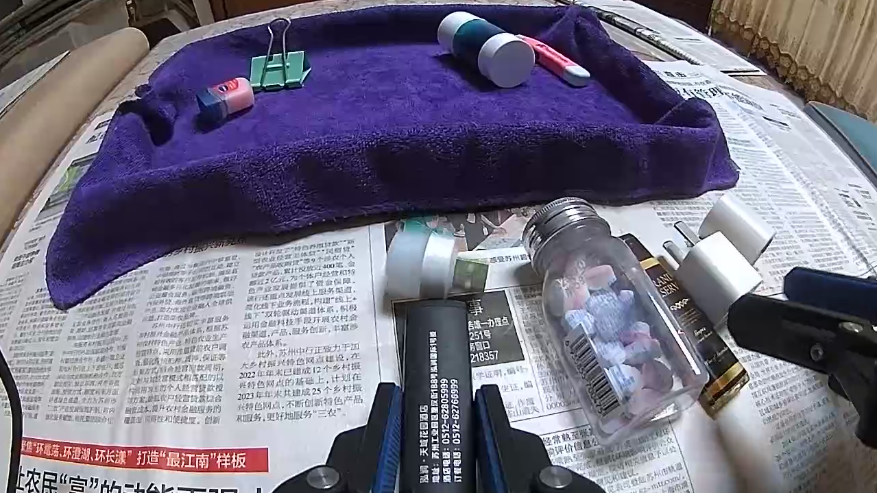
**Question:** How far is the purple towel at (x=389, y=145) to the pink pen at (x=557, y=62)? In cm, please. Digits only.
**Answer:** 18.7

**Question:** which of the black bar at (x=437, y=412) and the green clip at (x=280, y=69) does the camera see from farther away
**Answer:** green clip

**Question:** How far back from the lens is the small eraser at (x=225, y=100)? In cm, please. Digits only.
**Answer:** 22.2

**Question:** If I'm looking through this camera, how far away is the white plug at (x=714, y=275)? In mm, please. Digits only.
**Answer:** 135

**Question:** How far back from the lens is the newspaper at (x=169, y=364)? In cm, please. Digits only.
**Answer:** 13.4

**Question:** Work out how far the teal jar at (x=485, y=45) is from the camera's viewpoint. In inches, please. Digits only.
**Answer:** 9.2

